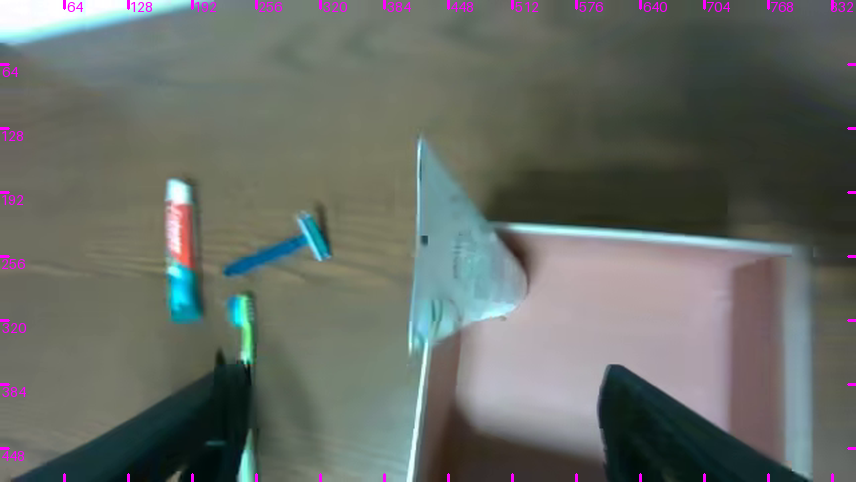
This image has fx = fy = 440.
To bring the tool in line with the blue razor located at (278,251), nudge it left.
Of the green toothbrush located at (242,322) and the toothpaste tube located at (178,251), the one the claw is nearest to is the green toothbrush.
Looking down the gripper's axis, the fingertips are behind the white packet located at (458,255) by 98 millimetres.
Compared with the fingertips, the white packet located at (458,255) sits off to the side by 14 millimetres to the right.
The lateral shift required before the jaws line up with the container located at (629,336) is 149 millimetres to the right.
